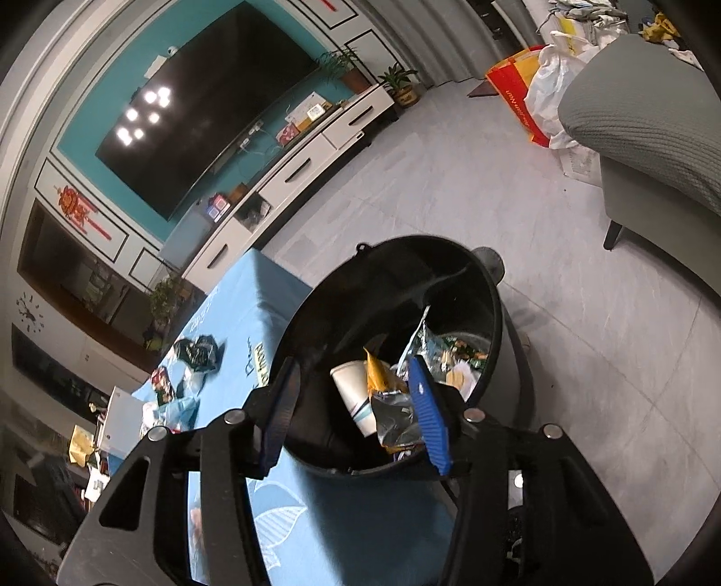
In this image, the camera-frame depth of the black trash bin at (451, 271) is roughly 0.259 m.
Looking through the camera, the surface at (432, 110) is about 1.555 m away.
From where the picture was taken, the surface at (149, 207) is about 1.644 m away.
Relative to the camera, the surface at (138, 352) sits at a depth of 2.375 m.
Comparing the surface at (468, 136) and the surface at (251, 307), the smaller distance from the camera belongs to the surface at (251, 307).
